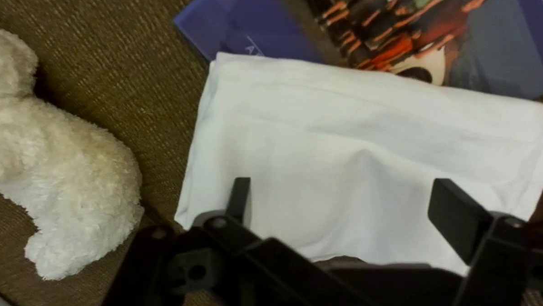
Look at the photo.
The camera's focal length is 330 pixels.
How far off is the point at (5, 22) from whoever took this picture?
It's about 20.2 cm away.

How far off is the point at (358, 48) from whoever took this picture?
It's about 18.2 cm away.

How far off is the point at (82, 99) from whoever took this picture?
It's about 22.9 cm away.

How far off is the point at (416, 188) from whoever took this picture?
It's about 17.9 cm away.

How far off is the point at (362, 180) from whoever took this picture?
It's about 18.3 cm away.

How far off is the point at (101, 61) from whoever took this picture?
It's about 20.8 cm away.

